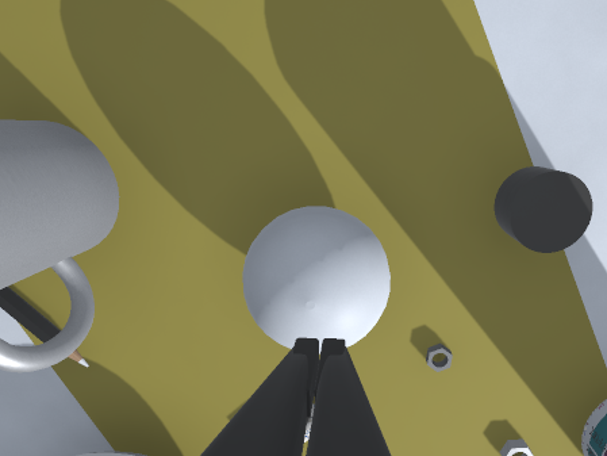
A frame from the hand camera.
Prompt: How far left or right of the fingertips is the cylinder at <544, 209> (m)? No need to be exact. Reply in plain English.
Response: The horizontal offset in the image from the tool tip to the cylinder at <544, 209> is 0.10 m to the right.

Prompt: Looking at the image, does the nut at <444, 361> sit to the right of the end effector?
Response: Yes.

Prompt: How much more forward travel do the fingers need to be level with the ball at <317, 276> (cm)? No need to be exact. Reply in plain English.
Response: The ball at <317, 276> lies ahead of the gripper tips, along the gripper axis, by 5 cm.

